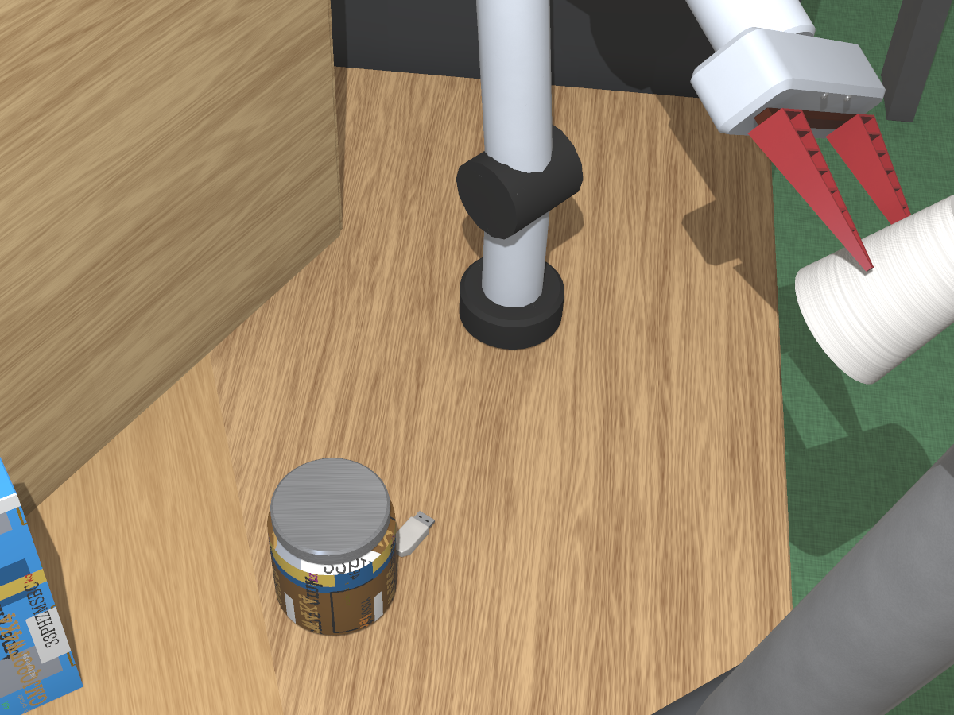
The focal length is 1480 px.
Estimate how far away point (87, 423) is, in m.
1.107
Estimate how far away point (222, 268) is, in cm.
116.5
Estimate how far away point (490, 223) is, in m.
1.128
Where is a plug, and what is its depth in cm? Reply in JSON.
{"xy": [413, 534], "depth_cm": 108.5}
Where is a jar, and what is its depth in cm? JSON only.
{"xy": [333, 546], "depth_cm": 96.6}
